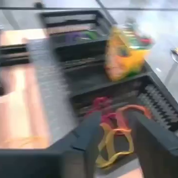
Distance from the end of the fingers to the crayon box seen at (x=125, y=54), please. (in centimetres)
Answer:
18.5 centimetres
